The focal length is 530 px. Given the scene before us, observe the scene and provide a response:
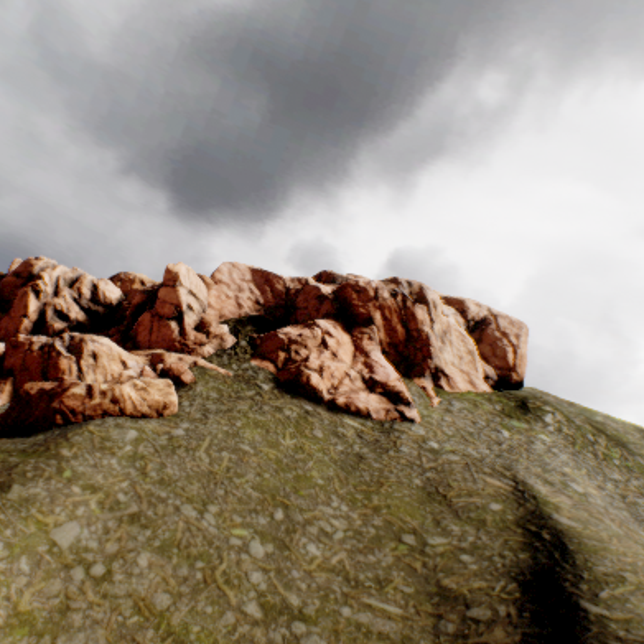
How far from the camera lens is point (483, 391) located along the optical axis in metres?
56.9

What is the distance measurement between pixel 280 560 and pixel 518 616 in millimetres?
10264

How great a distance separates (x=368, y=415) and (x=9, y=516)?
28.5 metres

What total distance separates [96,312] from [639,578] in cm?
4981

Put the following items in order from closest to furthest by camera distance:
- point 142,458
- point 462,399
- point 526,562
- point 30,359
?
point 526,562
point 142,458
point 30,359
point 462,399

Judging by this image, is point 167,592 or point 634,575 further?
point 634,575

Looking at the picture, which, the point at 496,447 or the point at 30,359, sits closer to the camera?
the point at 30,359

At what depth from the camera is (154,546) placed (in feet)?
76.7

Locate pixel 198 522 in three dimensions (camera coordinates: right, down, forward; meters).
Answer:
(-6.32, 10.20, 25.82)

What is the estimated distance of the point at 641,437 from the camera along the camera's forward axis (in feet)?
195

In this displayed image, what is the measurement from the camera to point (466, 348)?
59417 mm

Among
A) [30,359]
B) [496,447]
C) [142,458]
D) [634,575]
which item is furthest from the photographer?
[496,447]

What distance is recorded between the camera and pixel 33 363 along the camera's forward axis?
38928 millimetres

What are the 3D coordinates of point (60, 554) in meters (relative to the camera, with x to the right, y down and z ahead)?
(-11.08, 9.85, 20.88)

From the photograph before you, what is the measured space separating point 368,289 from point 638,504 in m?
28.7

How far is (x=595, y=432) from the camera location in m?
55.4

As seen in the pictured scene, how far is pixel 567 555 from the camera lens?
1048 inches

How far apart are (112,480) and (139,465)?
6.66 ft

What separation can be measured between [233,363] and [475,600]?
1107 inches

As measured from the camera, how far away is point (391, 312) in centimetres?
5419

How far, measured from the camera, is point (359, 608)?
908 inches

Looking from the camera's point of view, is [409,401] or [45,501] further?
[409,401]

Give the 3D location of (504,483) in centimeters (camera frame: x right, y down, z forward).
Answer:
(1190, 1087, 3659)
